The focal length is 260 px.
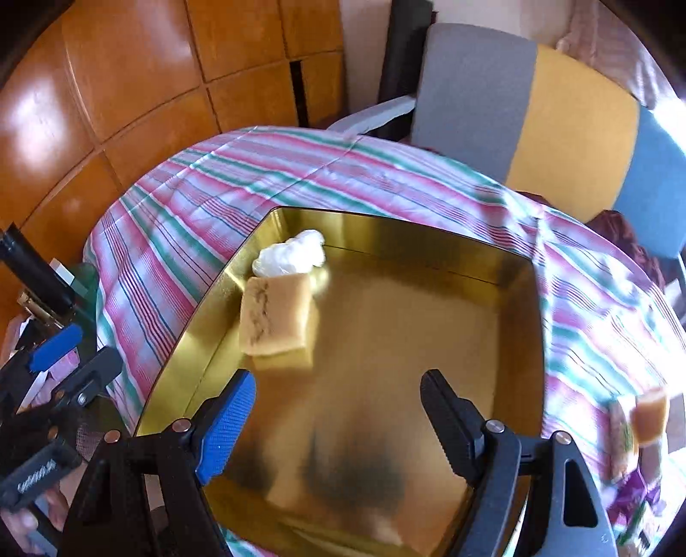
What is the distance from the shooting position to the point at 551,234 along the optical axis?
0.930 feet

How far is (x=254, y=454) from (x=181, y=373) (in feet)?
0.297

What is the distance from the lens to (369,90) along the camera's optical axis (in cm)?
98.2

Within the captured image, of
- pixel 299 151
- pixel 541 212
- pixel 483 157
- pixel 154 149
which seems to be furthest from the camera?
pixel 483 157

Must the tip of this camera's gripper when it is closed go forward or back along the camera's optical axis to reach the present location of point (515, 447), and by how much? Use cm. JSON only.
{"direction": "back", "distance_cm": 7.2}

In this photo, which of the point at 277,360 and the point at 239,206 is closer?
the point at 277,360

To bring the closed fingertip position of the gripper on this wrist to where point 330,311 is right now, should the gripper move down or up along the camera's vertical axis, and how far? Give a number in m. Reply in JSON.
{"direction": "up", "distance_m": 0.025}

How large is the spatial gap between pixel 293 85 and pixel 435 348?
111.7 centimetres

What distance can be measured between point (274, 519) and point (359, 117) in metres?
0.796

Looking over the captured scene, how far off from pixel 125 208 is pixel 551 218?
0.883 meters

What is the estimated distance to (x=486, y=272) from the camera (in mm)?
234

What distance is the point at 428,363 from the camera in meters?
0.211

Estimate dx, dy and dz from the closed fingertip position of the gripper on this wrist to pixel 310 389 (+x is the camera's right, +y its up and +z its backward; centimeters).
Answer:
(-2.3, -3.8, -7.9)

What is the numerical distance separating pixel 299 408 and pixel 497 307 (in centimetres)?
21.1

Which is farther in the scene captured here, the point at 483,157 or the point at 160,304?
the point at 483,157

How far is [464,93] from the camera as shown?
56.9cm

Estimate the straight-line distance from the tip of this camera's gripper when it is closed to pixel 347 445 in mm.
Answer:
92

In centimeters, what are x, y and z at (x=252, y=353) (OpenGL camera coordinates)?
(-7.1, -4.5, -21.1)

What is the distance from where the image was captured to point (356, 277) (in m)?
0.266

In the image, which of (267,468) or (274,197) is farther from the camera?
(274,197)

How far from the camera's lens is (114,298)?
275mm

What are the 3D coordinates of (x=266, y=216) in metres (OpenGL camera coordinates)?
(-0.073, 0.086, -0.258)

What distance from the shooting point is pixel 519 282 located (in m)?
0.213

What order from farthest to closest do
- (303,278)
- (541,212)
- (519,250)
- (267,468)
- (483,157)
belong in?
1. (483,157)
2. (541,212)
3. (519,250)
4. (303,278)
5. (267,468)

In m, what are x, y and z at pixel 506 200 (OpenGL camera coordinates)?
(0.244, 0.142, -0.302)

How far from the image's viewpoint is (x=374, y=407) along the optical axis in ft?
0.642

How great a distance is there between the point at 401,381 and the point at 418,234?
0.134 m
